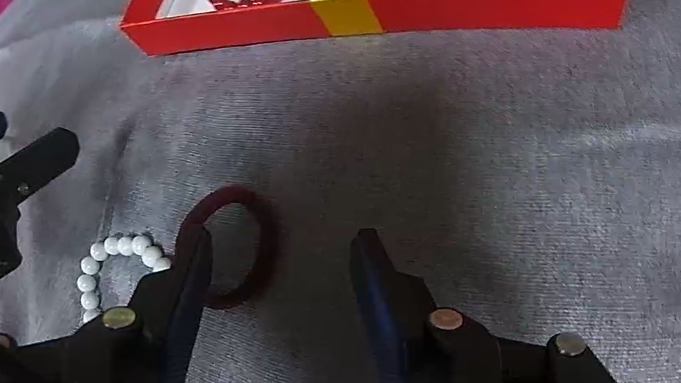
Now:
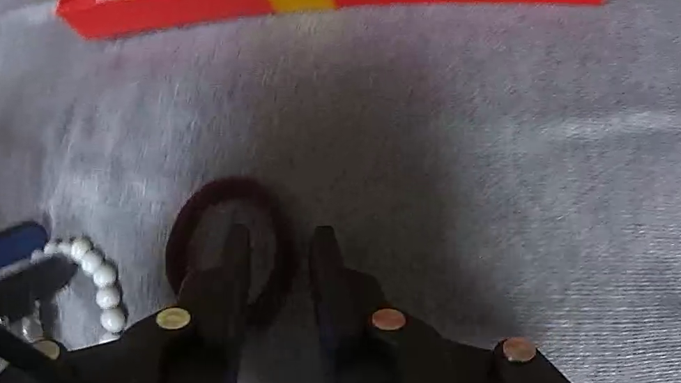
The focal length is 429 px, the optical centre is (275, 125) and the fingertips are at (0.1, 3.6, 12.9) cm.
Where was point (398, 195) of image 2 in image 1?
[435, 198]
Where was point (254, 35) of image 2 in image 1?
[310, 55]
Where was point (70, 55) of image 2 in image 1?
[130, 69]
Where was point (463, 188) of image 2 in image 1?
[491, 191]
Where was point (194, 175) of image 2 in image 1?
[255, 180]
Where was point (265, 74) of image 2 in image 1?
[321, 92]
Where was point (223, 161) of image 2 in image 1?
[282, 168]
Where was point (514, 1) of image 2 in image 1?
[540, 26]
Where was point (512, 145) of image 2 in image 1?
[537, 153]
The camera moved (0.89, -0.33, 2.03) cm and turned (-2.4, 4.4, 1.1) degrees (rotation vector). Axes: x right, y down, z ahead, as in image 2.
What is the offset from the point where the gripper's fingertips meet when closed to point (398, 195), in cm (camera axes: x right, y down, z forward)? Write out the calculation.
Same point in image 1: (435, 198)
Lens distortion: too large to triangulate
Depth ≈ 13.0 cm
Right of the camera ≈ 3.9 cm
Down from the camera ≈ 2.2 cm
From the fingertips = (right, down, depth) − fingertips = (3.9, 2.2, 13.0) − (0.1, 3.6, 12.9) = (3.8, -1.4, 0.1) cm
Would the fingertips close on that exact spot? maybe
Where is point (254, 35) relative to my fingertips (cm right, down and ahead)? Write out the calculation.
Same point in image 1: (310, 55)
Lens distortion: small
Without the rotation = (310, 55) rotated by (2.4, -4.4, -1.1) degrees = (276, 36)
Shift in x = 276 − 254 = 22 px
Pixels from centre = 276 − 275 = 1 px
Depth = (focal length × move right − pixels from centre × move ahead) / shift = (429 × 0.89 − 1 × 2.03) / 22 = (381.81 − 2.03) / 22 = 379.78 / 22 = 17.3 cm
Right of the camera = (x − centre x) × depth / focal length = (254 − 275) × 17.3 / 429 = -0.8 cm
Down from the camera = (y − centre y) × depth / focal length = (35 − 125) × 17.3 / 429 = -3.6 cm
From the fingertips = (right, down, depth) − fingertips = (-0.8, -3.6, 17.3) − (0.1, 3.6, 12.9) = (-0.9, -7.2, 4.4) cm
Would the fingertips close on that exact spot? no
